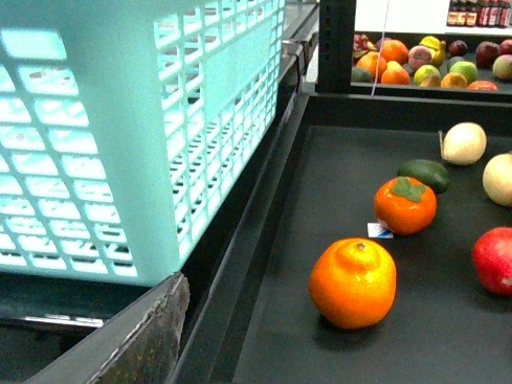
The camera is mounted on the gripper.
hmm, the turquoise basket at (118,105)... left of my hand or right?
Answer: Left, as far as I can tell.
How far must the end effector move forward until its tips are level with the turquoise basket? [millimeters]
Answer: Around 117 millimeters forward.
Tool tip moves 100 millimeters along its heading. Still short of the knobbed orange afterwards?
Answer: yes
